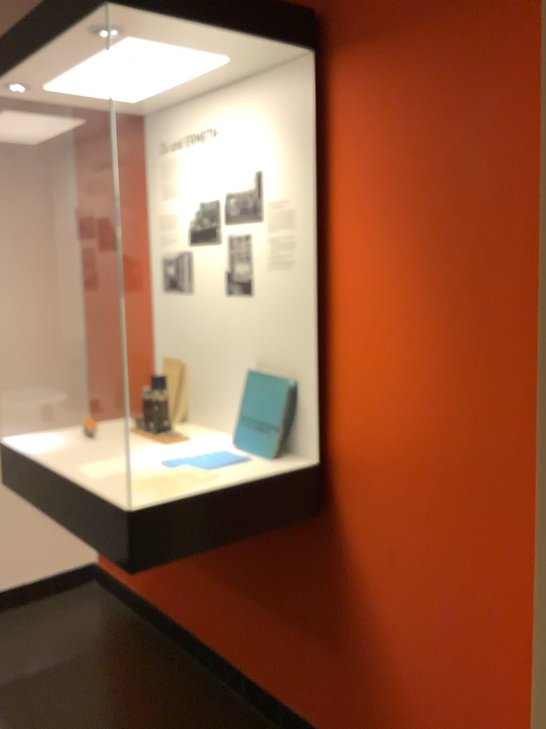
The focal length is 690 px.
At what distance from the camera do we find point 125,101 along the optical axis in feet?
7.52

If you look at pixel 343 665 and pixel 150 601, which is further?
pixel 150 601

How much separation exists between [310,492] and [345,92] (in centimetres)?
106

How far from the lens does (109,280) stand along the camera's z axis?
2953 millimetres

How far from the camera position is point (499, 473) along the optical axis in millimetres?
1492

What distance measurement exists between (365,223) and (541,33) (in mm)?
637

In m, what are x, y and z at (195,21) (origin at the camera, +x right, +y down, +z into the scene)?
(-0.17, -0.77, 1.55)

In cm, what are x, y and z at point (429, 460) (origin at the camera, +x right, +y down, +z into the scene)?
(37, 23, 164)

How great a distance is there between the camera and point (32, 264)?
2.98 metres

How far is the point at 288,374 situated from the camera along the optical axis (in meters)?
1.98

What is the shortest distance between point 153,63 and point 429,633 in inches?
64.0

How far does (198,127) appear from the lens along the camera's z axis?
2236 mm

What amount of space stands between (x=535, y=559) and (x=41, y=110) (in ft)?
7.96

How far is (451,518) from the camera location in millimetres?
1609

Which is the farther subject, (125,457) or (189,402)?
(189,402)

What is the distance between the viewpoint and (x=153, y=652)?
264 centimetres

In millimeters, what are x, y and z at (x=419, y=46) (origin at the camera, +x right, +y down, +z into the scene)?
(329, -711, 1538)

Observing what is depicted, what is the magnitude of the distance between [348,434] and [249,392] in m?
0.34

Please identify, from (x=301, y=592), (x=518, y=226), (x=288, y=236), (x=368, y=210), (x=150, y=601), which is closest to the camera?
(x=518, y=226)

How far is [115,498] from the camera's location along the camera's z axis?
167 cm

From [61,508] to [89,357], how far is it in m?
1.32

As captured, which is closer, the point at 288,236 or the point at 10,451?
the point at 288,236

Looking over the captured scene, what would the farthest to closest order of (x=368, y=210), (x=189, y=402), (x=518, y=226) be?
1. (x=189, y=402)
2. (x=368, y=210)
3. (x=518, y=226)
